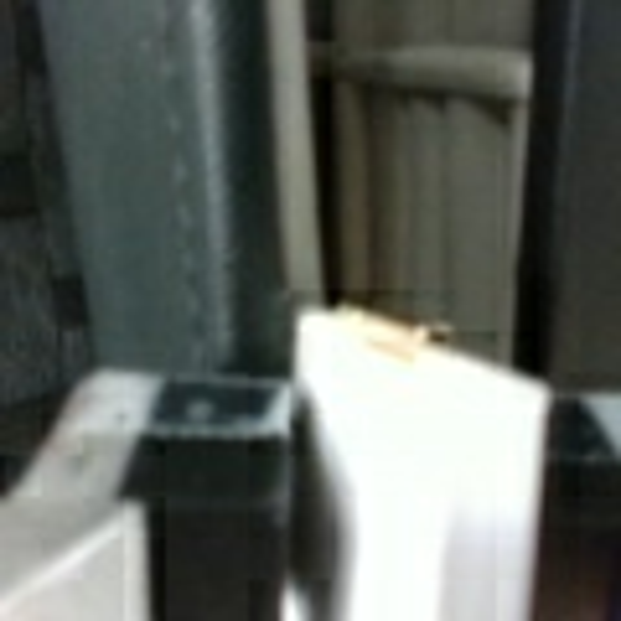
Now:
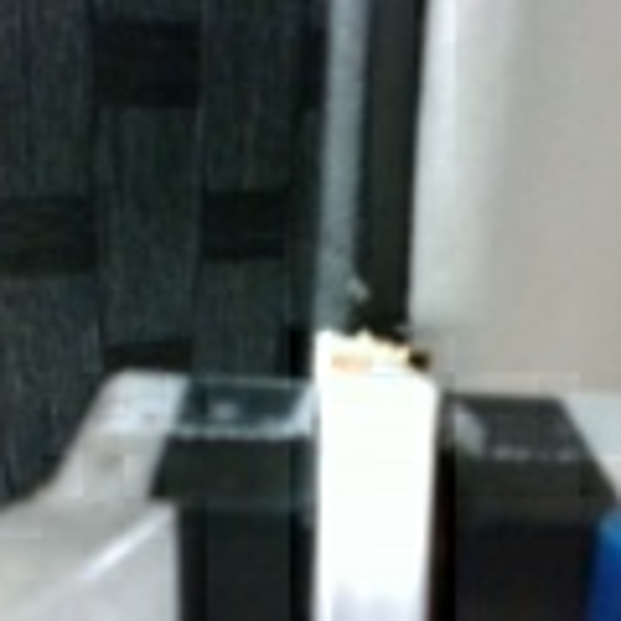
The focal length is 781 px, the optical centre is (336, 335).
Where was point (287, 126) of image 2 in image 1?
out of view
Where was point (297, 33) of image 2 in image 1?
out of view
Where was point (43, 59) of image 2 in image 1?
out of view
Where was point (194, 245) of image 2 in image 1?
out of view
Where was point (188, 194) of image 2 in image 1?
out of view
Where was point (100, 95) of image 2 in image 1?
out of view
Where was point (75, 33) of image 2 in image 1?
out of view
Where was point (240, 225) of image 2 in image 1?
out of view
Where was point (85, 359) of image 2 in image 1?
out of view
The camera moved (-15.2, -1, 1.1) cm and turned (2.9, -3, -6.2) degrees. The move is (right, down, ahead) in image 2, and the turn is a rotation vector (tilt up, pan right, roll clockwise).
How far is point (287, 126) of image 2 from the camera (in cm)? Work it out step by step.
Same point in image 1: out of view, so can't triangulate
Depth by eye ≈ 29.5 cm
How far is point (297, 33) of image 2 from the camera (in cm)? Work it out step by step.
Same point in image 1: out of view, so can't triangulate
Depth by eye ≈ 28.3 cm
